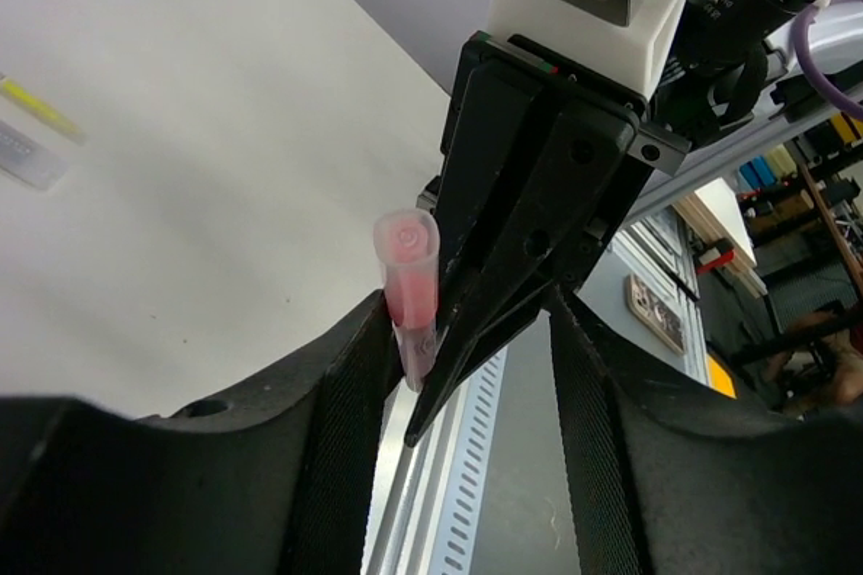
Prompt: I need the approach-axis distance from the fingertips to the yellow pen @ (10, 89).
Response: Still 209 millimetres.

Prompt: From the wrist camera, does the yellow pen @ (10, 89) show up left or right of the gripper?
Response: That's left.

